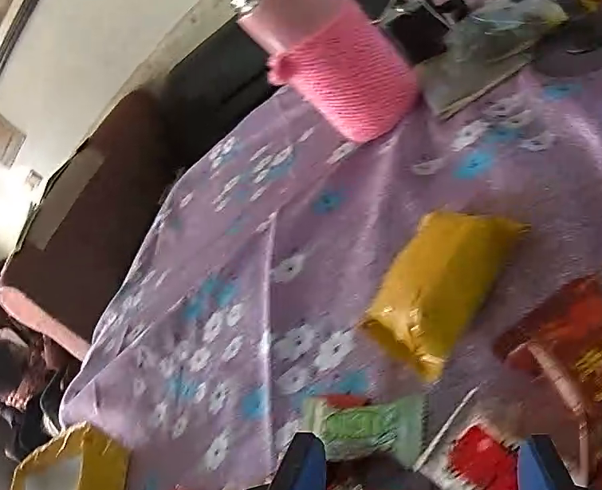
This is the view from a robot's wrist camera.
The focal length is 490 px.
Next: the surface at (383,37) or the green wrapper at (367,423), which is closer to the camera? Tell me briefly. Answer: Closer: the green wrapper at (367,423)
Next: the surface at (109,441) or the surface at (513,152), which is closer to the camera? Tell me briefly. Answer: Closer: the surface at (513,152)
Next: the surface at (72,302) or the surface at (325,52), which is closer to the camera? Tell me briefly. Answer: Closer: the surface at (325,52)
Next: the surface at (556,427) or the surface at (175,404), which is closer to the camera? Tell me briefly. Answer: Closer: the surface at (556,427)
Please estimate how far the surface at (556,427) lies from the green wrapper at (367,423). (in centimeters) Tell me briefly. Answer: About 7.7 cm, straight-line.
